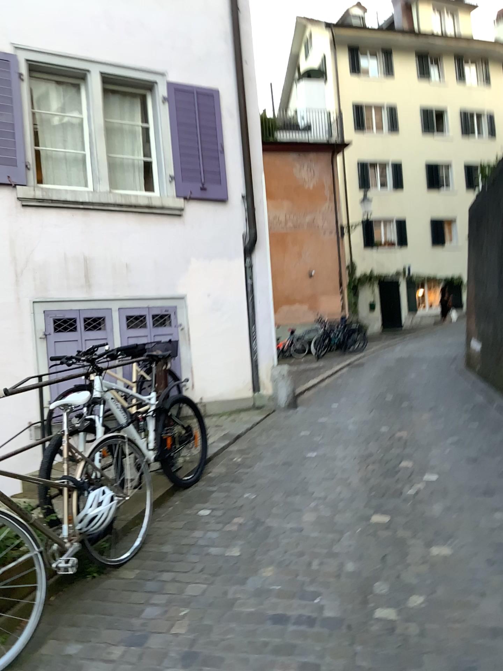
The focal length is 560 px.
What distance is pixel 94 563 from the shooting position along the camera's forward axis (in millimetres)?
2869

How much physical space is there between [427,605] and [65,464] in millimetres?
1894

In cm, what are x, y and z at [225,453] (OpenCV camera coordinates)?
(-22, 110, 491)

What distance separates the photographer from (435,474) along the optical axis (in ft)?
13.3

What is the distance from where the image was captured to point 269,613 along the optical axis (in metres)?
2.43

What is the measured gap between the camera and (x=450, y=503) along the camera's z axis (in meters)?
3.52

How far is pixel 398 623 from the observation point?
2.29 meters

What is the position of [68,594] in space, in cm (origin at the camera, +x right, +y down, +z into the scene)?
(-86, 125, 263)

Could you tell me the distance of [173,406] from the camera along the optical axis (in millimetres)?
4156

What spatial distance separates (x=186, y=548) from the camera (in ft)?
10.2

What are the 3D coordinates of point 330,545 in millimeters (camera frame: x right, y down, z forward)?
(435, 1185, 3053)

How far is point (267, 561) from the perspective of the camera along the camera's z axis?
2.91m

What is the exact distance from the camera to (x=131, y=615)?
2.45 metres

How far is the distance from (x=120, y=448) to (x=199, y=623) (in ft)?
3.73
